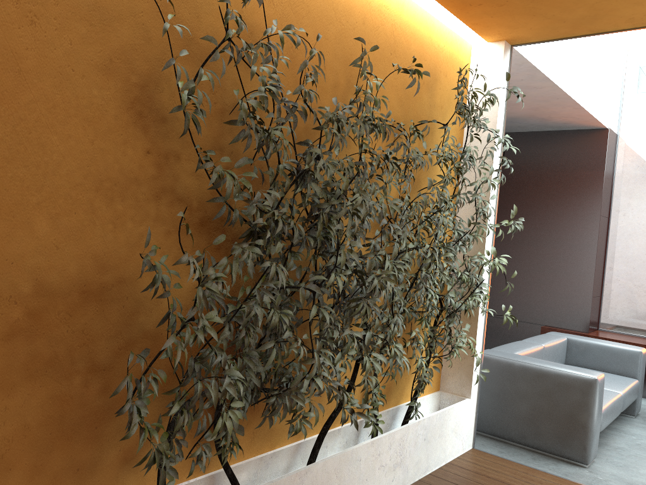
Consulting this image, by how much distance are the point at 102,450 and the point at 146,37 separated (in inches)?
60.9

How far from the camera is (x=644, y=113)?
263 inches

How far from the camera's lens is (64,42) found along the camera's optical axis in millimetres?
1853

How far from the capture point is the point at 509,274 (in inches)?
282

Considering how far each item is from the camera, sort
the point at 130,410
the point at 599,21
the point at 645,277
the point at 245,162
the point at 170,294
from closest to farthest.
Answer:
1. the point at 130,410
2. the point at 170,294
3. the point at 245,162
4. the point at 599,21
5. the point at 645,277

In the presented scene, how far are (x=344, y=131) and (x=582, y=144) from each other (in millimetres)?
4916

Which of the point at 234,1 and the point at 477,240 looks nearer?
the point at 234,1

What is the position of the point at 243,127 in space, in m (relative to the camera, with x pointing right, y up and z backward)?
(-0.36, 0.51, -2.49)

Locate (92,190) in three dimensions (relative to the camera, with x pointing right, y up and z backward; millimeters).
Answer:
(-812, 183, -1970)

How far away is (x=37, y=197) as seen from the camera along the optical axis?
1828 millimetres

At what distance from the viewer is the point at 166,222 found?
2221 mm

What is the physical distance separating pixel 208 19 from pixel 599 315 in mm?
6282

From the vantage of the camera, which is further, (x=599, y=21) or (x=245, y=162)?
(x=599, y=21)

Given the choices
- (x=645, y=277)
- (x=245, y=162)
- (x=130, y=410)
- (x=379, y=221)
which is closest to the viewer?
(x=130, y=410)

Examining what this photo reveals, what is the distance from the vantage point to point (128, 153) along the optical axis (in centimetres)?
207

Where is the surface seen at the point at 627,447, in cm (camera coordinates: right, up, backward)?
(246, -165, -452)

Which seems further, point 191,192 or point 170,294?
point 191,192

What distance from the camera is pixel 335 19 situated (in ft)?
9.58

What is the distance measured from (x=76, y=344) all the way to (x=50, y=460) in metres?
0.40

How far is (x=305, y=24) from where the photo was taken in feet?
9.01

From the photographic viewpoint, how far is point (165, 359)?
2.27 m

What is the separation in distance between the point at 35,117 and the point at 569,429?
3939mm

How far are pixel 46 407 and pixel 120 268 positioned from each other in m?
0.53
